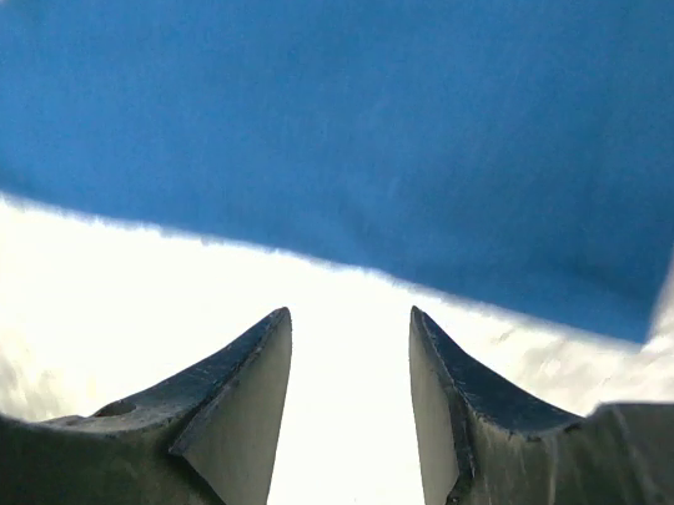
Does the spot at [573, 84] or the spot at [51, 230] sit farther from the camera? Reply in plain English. Of the pair the spot at [573, 84] and the spot at [51, 230], the one farther out is the spot at [51, 230].
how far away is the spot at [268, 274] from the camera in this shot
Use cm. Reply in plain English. From the lens, the spot at [268, 274] is about 23.0 cm away.
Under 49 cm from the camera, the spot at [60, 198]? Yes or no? Yes.
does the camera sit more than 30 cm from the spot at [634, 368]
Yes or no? No.
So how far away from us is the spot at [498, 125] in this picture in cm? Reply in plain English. Along the camera's viewing axis, the spot at [498, 125] is 16.1 cm out.
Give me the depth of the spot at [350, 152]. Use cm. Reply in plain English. Relative to the camera, the spot at [350, 152] sits at a depth of 18.8 cm.
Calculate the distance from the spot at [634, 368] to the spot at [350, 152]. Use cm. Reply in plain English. The actual distance between the spot at [634, 368] and the spot at [350, 152] is close to 13.2 cm.
